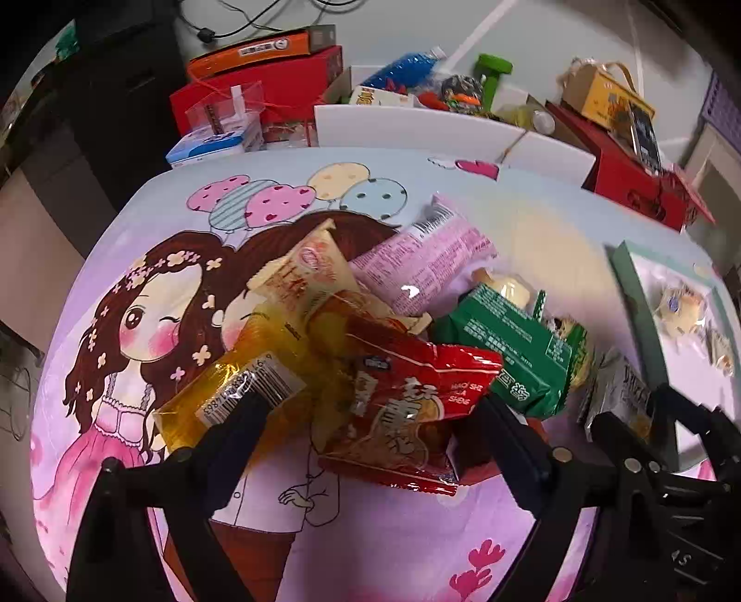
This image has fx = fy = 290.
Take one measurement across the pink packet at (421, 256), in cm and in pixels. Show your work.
True size ≈ 4.4 cm
Endpoints: (401, 231), (445, 286)
Size in the image = √((445 - 401)² + (286 - 231)²) = 70 px
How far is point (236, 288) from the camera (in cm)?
18.8
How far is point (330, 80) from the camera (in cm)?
35.2
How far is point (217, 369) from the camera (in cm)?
11.4
